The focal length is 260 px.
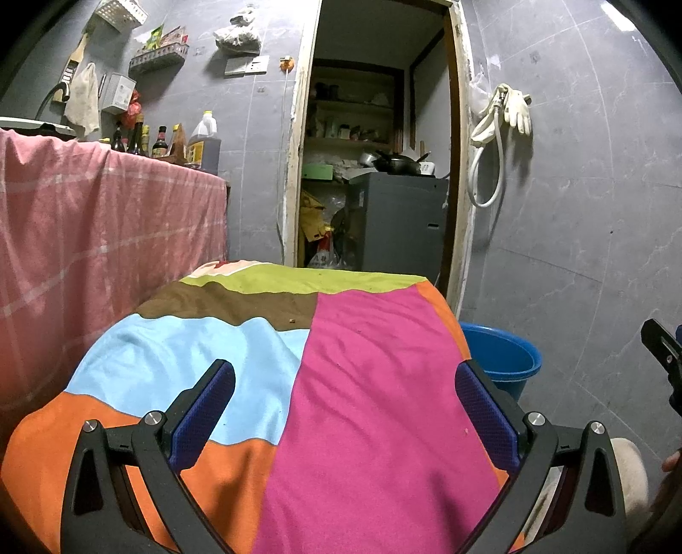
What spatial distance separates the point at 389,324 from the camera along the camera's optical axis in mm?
322

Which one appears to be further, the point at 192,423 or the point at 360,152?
the point at 360,152

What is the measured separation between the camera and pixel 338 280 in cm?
49.5

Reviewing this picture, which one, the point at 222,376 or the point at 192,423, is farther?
the point at 222,376

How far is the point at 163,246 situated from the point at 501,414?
546 millimetres

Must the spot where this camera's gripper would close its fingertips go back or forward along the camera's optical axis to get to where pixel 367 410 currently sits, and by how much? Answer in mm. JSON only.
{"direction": "forward", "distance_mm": 43}

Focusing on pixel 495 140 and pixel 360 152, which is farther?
pixel 360 152

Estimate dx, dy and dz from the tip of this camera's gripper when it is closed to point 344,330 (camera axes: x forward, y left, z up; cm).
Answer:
(16.2, -0.2, -1.4)

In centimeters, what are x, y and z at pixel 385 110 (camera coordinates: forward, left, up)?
(188.8, -37.1, 154.6)

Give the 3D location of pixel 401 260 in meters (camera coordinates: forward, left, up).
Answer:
(1.363, -0.311, 0.143)

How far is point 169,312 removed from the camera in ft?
0.932

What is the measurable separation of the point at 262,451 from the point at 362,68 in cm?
261.8

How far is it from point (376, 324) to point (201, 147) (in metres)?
0.733

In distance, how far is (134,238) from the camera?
0.318 meters

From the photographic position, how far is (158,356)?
205 millimetres

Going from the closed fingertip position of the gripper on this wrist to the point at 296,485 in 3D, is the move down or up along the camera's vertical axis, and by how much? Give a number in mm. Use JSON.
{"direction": "down", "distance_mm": 69}

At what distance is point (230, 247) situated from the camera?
880mm

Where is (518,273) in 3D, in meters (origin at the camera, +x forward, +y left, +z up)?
(0.809, -0.650, 0.050)

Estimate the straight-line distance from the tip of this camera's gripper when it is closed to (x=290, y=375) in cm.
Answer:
8.5

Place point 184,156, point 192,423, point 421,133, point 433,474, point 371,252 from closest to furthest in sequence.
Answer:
point 192,423, point 433,474, point 184,156, point 371,252, point 421,133

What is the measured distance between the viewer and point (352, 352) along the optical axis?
9.92 inches

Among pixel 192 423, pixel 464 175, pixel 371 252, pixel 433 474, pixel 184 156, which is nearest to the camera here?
pixel 192 423

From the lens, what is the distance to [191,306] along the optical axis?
1.024 ft

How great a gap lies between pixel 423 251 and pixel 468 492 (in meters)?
1.355

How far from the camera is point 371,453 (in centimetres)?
13.4

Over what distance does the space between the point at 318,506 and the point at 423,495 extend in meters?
0.057

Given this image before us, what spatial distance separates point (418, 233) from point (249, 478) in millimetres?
1374
